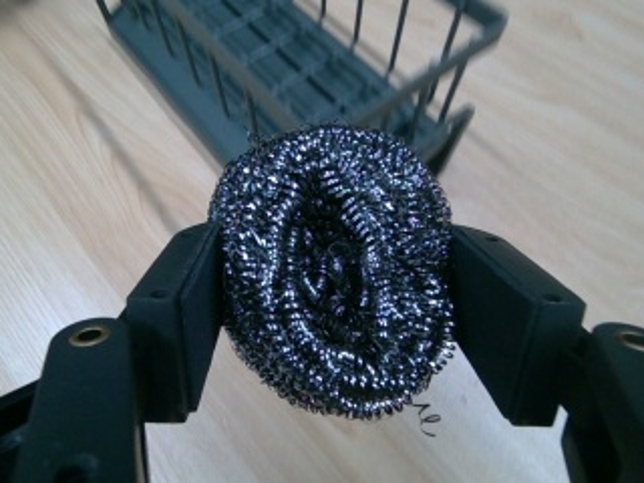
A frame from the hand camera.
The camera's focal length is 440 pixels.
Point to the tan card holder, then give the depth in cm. tan card holder not found
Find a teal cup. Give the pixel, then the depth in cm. not found
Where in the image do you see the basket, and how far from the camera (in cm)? (306,61), 24.5 cm
